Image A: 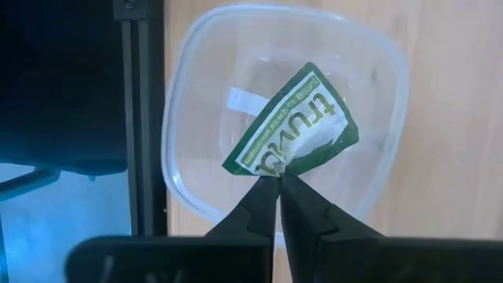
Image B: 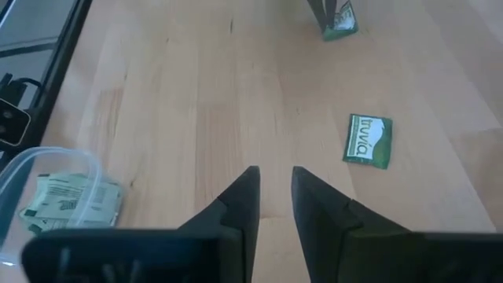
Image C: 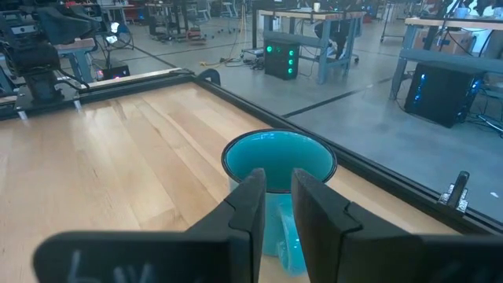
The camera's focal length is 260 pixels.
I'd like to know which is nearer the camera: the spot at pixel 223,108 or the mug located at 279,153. the mug located at 279,153
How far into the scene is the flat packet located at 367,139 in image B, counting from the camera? about 0.232 metres
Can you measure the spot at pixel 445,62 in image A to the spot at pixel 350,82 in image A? about 0.043 metres
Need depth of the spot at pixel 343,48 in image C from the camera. about 3.361 metres
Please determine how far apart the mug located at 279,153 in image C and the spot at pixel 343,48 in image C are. about 3.517 metres
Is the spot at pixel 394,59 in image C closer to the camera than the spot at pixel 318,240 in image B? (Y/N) N
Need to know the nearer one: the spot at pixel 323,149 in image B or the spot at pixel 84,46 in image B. the spot at pixel 323,149 in image B
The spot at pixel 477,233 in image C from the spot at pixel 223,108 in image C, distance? about 0.482 metres
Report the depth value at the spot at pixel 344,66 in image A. about 0.132 metres
